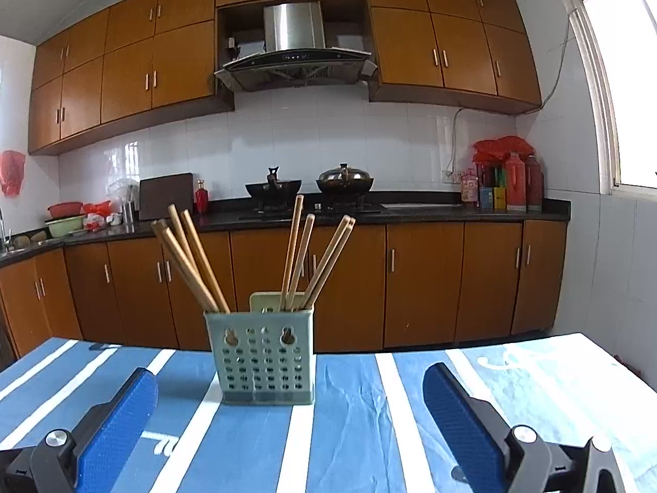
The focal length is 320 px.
Query: Would a 2.6 inches slot accommodate the perforated utensil holder seen at (264, 357) widthwise? Return JSON.
Result: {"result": false}
Query: camera to the wooden chopstick seen at (298, 270) distance pls
Report lengths in inches. Return JSON.
Result: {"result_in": 13.1}
Query: Tell me how far it is between the wooden chopstick seen at (298, 270) and the perforated utensil holder seen at (264, 357). Report lengths in inches. Return JSON.
Result: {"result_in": 5.0}
